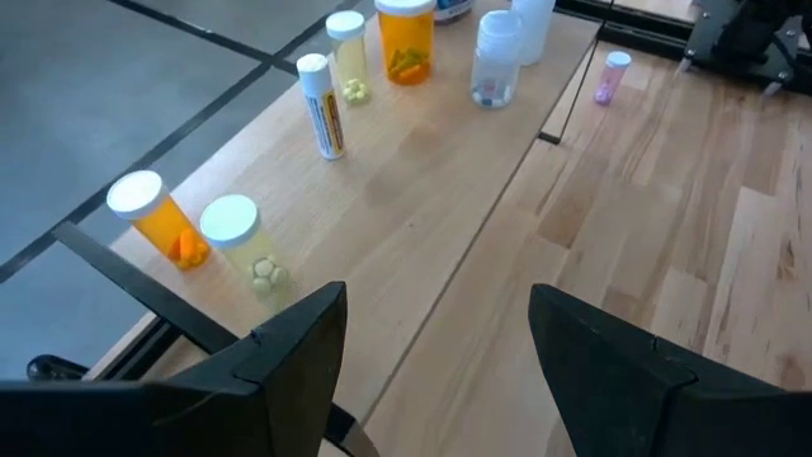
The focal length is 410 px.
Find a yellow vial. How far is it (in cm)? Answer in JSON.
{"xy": [142, 203], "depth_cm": 19.9}
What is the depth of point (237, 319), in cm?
22.9
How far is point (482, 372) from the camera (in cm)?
35.3
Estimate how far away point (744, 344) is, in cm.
35.6
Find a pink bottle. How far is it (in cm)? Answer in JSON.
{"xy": [618, 59], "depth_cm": 49.1}
